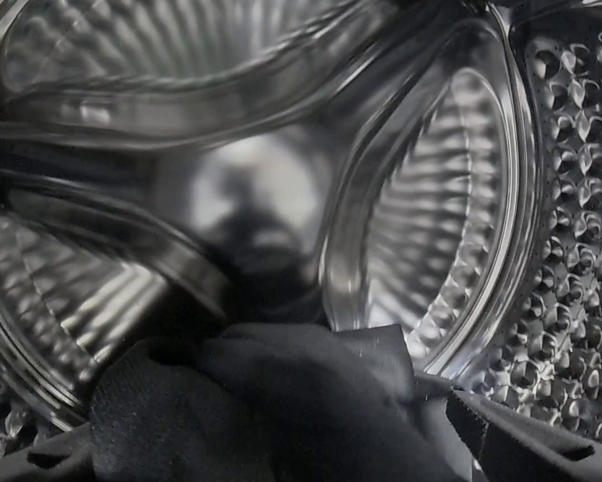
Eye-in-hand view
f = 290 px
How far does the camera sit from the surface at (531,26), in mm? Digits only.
170
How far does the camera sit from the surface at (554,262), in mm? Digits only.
206
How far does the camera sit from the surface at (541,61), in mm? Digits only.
179
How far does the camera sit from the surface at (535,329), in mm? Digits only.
208
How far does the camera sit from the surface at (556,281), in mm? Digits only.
201
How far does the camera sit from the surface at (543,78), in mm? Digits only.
184
